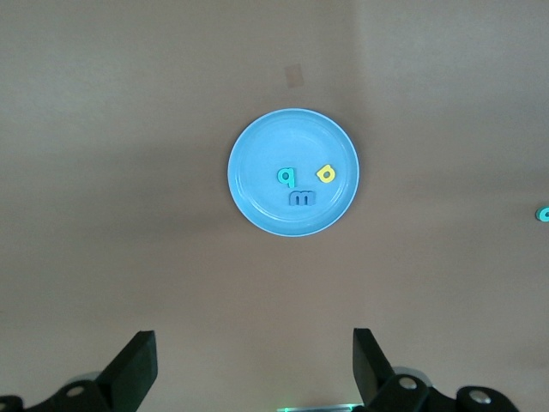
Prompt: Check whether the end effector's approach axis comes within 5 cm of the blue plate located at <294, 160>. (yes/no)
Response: No.

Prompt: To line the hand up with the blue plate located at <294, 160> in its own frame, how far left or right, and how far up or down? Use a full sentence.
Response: The alignment correction needed for the blue plate located at <294, 160> in the end effector's frame is 0.037 m to the right and 0.106 m up.

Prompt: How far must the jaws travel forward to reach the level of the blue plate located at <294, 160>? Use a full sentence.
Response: The forward distance from the fingertips along the gripper's pointing direction to the blue plate located at <294, 160> is 0.362 m.

